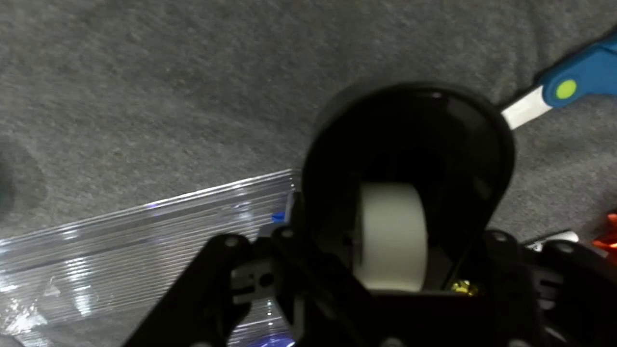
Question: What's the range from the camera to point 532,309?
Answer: It's roughly 8.1 centimetres from the lens.

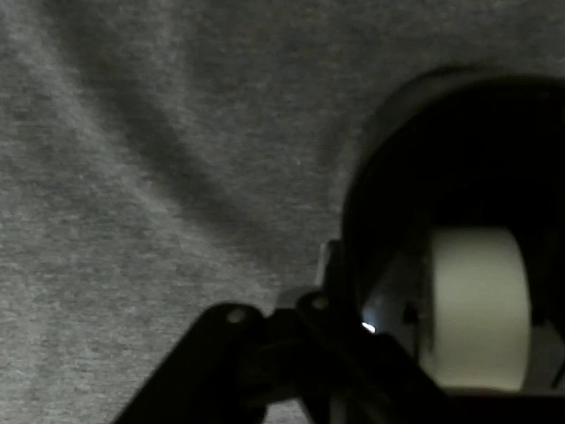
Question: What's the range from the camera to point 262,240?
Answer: It's roughly 18.0 centimetres from the lens.

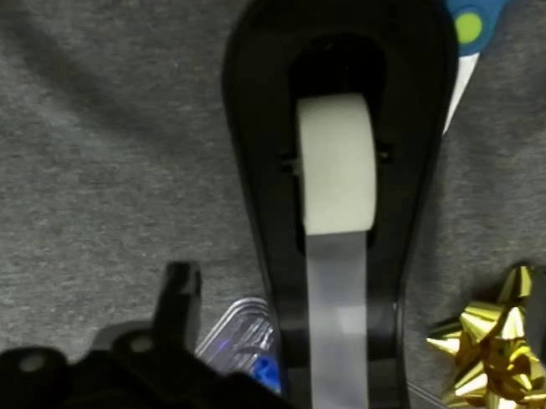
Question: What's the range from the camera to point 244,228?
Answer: It's roughly 25.1 centimetres from the lens.

